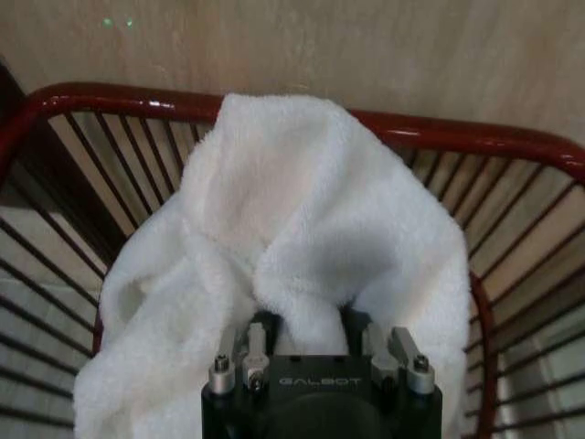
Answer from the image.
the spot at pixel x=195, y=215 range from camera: 19 cm
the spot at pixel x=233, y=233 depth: 19 cm
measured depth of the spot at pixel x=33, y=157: 23 cm
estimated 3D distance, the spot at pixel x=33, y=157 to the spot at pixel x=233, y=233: 17 cm
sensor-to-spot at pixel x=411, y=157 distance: 23 cm
